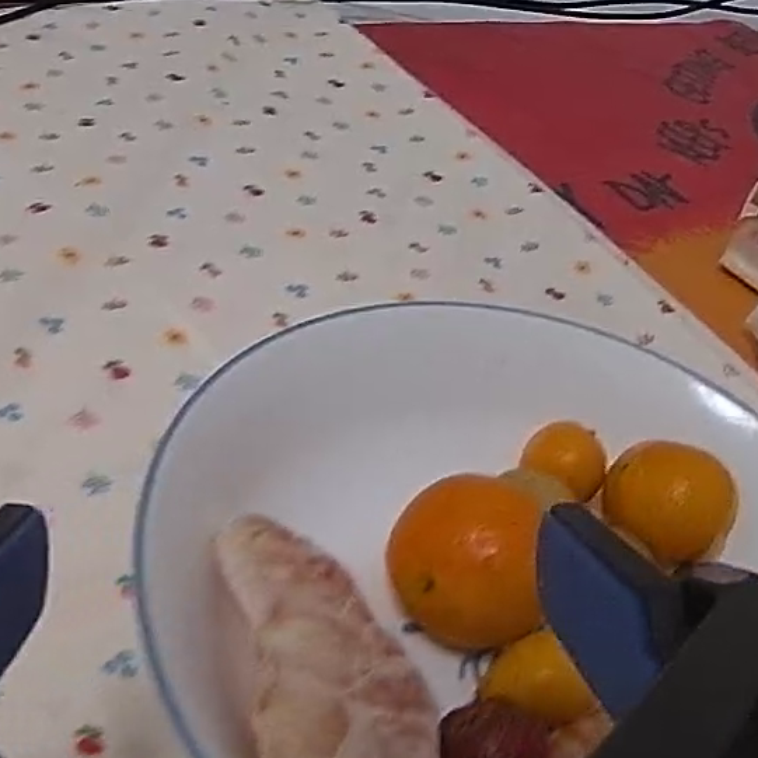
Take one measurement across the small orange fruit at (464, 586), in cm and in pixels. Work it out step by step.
True span ≈ 4.2 cm
Endpoints: (464, 474), (464, 649)
Span in pixels = 649 - 474 = 175 px
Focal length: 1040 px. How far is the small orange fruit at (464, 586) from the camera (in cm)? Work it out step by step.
Distance from the camera = focal length × true span / span in pixels = 1040 × 4.2 / 175 = 25.0 cm
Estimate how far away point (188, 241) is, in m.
0.368
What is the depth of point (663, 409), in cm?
29.9
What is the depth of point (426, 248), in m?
0.402
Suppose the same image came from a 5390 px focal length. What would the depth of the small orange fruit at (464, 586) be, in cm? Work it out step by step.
Distance from the camera = focal length × true span / span in pixels = 5390 × 4.2 / 175 = 129.4 cm
